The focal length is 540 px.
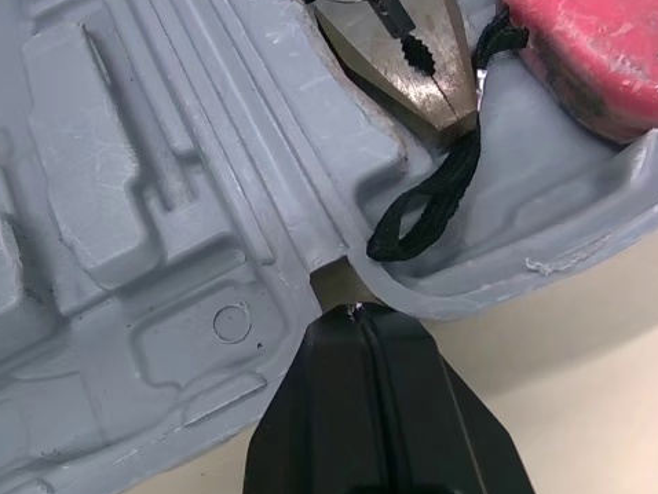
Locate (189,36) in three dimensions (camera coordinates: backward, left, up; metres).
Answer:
(-0.121, 0.031, 0.047)

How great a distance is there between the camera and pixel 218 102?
11.3 centimetres

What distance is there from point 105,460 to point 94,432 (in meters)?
0.020

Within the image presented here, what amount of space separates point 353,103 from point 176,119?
0.038 m

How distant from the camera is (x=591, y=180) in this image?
115 mm

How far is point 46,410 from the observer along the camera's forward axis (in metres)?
0.112

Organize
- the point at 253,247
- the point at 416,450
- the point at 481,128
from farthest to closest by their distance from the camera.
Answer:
the point at 481,128, the point at 253,247, the point at 416,450

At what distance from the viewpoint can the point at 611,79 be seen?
0.332 feet

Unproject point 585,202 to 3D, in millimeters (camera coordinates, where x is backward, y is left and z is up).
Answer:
(-112, -52, 9)

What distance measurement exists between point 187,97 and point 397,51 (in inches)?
1.76

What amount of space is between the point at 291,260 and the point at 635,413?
0.253 ft

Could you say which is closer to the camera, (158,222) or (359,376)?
(359,376)

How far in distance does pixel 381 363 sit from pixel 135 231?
59 mm

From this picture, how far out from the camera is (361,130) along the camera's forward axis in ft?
0.354

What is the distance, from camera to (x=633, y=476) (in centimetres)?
10.7

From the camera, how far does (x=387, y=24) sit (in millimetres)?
116

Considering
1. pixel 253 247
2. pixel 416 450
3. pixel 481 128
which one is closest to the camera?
pixel 416 450

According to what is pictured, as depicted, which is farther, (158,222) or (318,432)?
(158,222)

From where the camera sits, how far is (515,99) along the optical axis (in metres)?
0.124

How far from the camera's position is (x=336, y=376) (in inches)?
2.80

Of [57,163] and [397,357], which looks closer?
[397,357]

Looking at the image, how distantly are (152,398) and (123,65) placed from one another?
8.2cm

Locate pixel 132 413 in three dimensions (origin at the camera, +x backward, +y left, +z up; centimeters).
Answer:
(-10.8, 4.1, -3.5)
